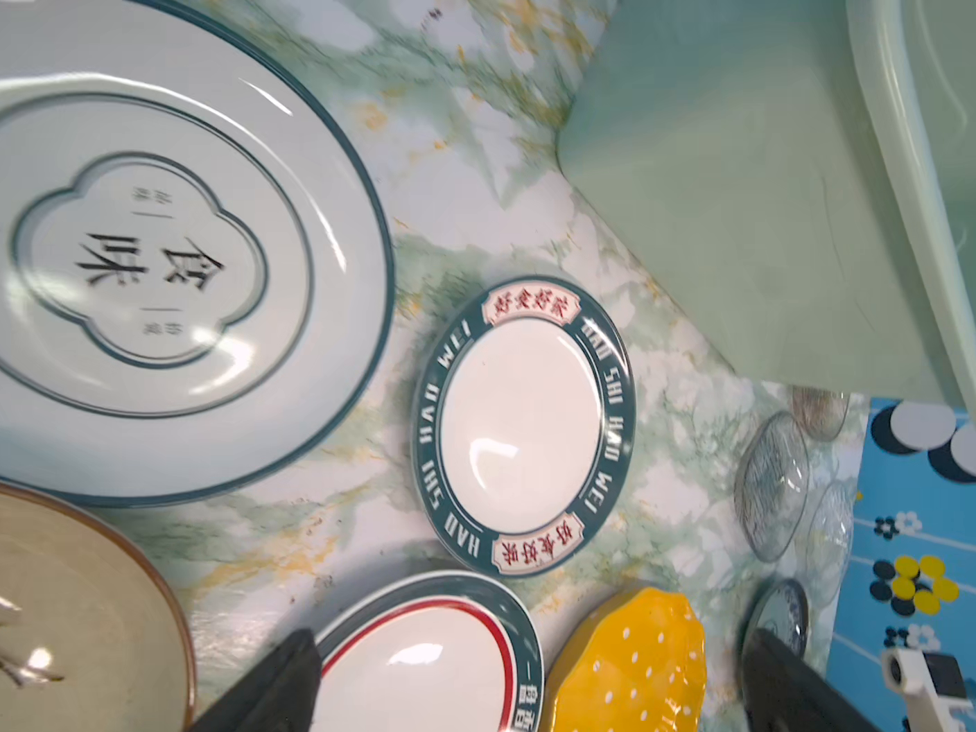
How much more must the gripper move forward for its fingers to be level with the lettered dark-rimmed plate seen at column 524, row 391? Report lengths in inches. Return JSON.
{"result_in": 8.7}
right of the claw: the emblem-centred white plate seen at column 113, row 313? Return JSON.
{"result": false}
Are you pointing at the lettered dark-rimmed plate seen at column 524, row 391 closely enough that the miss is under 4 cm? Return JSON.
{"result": false}
